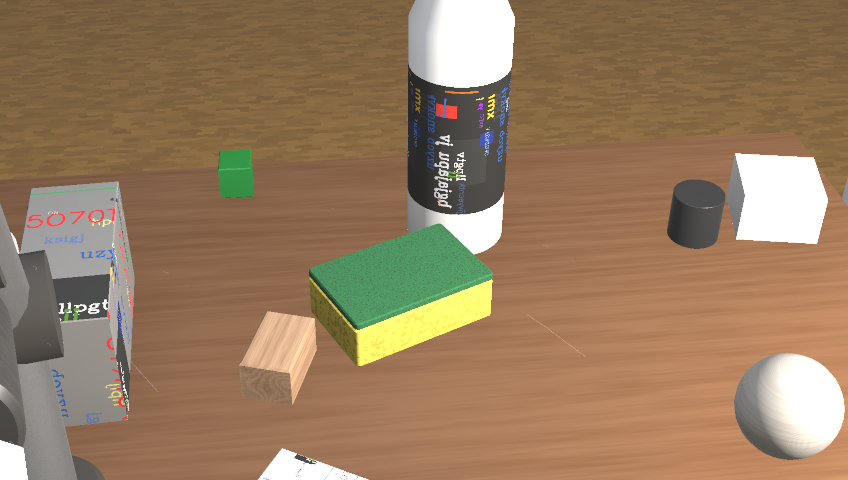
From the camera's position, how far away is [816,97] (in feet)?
8.436

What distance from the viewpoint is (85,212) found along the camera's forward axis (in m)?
0.818

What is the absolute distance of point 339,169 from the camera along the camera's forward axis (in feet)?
3.371

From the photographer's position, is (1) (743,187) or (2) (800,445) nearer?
(2) (800,445)

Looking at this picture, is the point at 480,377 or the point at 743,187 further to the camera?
the point at 743,187

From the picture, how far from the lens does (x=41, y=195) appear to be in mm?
834

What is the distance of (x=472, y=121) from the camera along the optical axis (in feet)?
2.814

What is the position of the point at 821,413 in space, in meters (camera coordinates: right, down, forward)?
(0.241, 0.105, 0.720)

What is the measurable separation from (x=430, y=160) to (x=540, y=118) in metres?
1.632

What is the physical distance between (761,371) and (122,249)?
1.445 feet

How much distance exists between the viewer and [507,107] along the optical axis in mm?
878

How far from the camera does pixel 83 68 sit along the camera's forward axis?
2.638m

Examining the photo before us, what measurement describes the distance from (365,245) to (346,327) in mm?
135

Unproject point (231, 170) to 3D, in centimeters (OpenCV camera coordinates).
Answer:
(-15.8, -5.7, 97.4)

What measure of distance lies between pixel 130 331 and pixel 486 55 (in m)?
0.318

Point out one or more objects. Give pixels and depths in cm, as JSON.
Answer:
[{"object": "block", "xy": [235, 173], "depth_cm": 97.6}, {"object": "sponge", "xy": [400, 293], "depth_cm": 82.7}]

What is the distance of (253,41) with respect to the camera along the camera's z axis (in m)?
2.753

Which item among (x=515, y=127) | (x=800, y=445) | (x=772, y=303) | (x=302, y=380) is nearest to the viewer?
(x=800, y=445)
